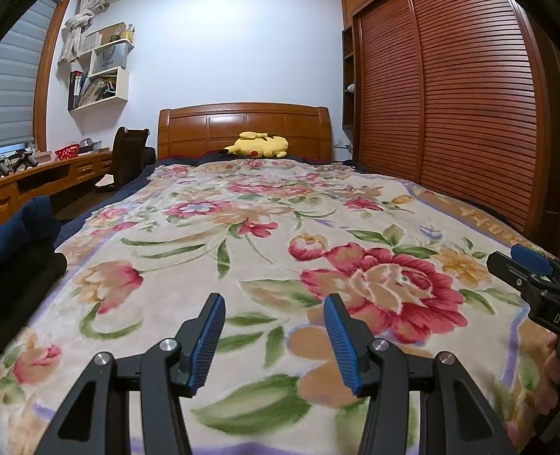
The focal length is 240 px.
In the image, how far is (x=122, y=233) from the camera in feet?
1.609

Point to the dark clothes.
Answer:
(12,248)

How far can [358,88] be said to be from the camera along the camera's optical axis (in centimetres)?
150.1

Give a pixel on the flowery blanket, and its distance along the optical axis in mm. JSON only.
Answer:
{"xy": [277, 228], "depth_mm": 545}

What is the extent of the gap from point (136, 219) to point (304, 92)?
1830mm

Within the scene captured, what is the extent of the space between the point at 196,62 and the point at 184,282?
79.98 inches

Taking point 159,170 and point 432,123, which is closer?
point 432,123

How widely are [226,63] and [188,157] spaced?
911 millimetres

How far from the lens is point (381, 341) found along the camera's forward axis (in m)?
0.074

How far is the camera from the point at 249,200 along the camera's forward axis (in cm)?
79.2

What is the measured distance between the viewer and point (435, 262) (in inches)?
15.08

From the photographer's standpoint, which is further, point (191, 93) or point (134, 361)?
point (191, 93)

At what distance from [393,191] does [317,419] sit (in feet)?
2.773

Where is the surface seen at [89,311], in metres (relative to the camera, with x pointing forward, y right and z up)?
(0.233, -0.265, -0.114)

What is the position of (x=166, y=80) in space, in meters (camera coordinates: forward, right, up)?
(1.567, -0.959, 1.272)

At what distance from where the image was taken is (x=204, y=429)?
12.8cm

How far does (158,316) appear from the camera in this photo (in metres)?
0.251

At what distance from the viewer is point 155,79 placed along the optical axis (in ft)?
5.030
